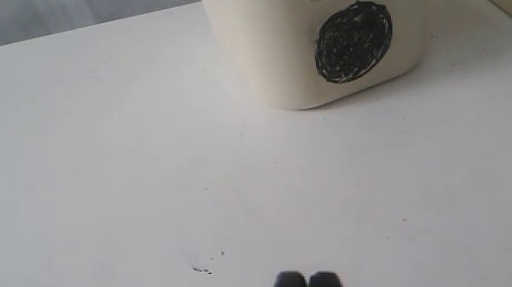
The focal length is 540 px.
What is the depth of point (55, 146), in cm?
47.3
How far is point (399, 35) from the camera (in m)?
0.44
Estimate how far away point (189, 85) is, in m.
0.53
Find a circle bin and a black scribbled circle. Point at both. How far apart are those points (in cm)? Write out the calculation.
Circle bin: at (319, 21), depth ≈ 39.8 cm
Black scribbled circle: at (353, 40), depth ≈ 42.0 cm
Difference in the image plane ≈ 2.9 cm
Depth difference = 42.0 − 39.8 = 2.2 cm
Distance = √(difference in the image plane² + depth difference²) = √(2.9² + 2.2²) = 3.6 cm
